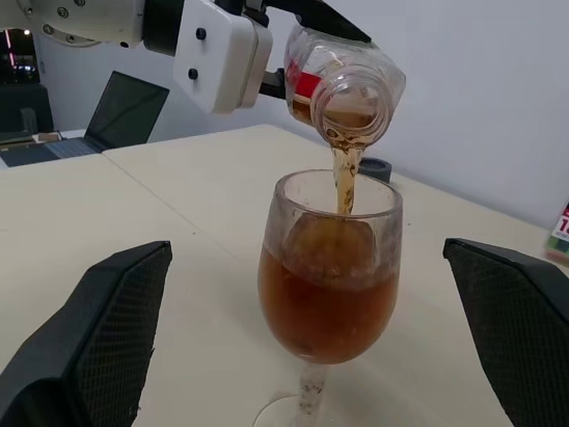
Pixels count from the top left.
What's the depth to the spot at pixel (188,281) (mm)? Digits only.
384
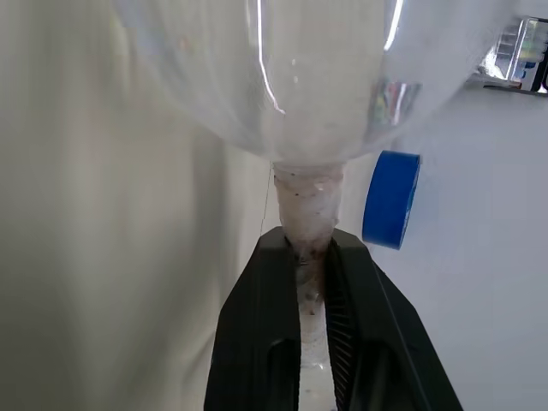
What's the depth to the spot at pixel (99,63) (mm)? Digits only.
62
